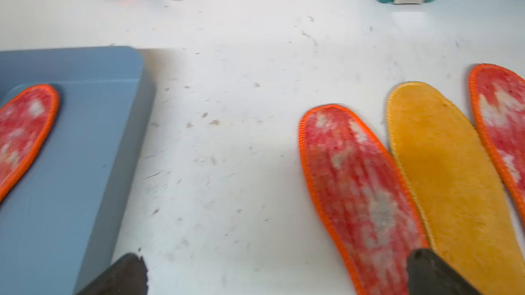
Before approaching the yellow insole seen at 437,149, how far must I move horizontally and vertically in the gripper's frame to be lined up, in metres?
0.141 m to the right; 0.042 m down
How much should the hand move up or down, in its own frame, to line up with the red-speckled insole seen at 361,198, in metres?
0.066 m down
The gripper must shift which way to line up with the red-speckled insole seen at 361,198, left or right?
Right
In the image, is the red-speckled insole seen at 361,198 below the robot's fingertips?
No
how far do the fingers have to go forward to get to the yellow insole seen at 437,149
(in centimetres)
~13.7 cm
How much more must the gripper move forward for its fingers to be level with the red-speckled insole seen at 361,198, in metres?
~0.107 m
